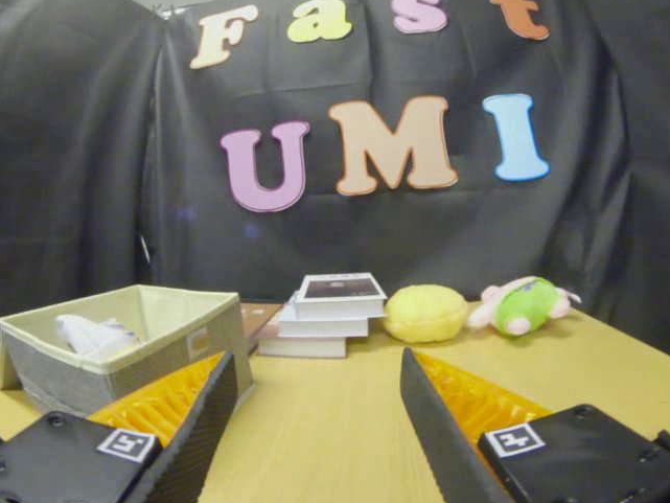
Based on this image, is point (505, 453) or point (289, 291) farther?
point (289, 291)

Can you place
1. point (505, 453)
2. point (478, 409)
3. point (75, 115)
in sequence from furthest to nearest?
point (75, 115) > point (478, 409) > point (505, 453)

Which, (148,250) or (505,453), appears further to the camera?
(148,250)

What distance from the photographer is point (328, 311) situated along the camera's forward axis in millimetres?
647

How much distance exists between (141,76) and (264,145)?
26.58 inches

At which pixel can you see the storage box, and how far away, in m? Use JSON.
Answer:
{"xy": [123, 347], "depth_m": 0.243}

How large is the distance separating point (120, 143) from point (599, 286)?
179.0cm

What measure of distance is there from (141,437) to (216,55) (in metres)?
1.513

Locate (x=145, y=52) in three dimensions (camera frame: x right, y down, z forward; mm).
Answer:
(-823, -969, 1074)

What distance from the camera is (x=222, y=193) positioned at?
1.186 m

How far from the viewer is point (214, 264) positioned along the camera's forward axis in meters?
1.207

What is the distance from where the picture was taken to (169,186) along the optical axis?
3.831ft

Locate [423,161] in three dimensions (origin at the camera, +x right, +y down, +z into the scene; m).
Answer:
(0.292, -0.332, 1.056)

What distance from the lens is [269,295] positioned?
1216 millimetres

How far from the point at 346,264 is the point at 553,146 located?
854 millimetres

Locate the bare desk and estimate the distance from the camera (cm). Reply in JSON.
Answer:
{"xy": [327, 453], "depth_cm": 34.4}

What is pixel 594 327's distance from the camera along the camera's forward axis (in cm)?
56.7

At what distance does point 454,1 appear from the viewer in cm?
93.1

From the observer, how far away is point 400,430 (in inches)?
15.02
